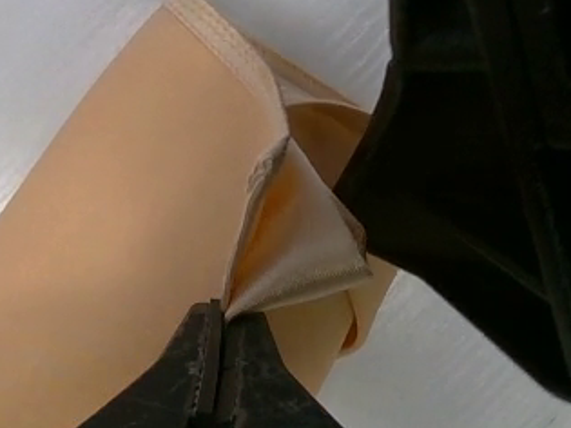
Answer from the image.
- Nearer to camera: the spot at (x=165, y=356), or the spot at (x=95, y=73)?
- the spot at (x=165, y=356)
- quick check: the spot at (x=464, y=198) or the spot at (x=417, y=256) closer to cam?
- the spot at (x=464, y=198)
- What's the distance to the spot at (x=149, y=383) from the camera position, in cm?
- approximately 9.8 cm
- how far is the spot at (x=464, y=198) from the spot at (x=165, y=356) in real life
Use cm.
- approximately 5.7 cm
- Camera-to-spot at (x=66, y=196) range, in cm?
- approximately 17.1 cm
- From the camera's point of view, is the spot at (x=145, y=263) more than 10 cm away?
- yes
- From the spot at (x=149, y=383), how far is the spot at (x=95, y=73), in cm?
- approximately 11.9 cm
